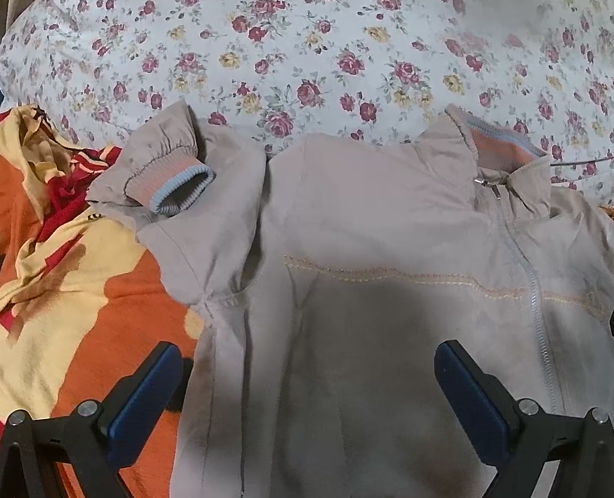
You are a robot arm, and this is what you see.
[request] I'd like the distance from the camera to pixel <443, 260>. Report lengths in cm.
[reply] 20 cm.
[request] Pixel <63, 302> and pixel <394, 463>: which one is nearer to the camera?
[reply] Pixel <394, 463>.
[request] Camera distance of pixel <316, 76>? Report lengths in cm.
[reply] 29 cm.
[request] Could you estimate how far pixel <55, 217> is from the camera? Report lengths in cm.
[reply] 26 cm.
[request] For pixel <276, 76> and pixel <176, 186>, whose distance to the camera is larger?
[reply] Pixel <276, 76>.
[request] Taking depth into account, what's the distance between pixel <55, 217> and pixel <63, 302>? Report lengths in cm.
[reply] 16 cm.
